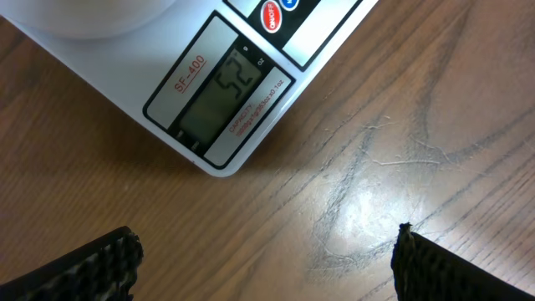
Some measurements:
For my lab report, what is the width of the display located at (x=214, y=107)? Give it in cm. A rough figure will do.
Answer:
To fit around the display located at (x=214, y=107), the fingers should spread 2 cm.
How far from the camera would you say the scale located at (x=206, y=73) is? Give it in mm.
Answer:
The camera is separated from the scale located at (x=206, y=73) by 146 mm.
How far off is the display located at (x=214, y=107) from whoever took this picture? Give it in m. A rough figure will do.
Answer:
The distance between the lens and the display located at (x=214, y=107) is 0.15 m.
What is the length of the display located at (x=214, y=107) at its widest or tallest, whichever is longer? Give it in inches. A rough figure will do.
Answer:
Tip to tip, the display located at (x=214, y=107) measures about 2 in.
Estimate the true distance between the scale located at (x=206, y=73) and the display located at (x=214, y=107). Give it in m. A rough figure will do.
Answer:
From the scale located at (x=206, y=73) to the display located at (x=214, y=107) it is 0.02 m.
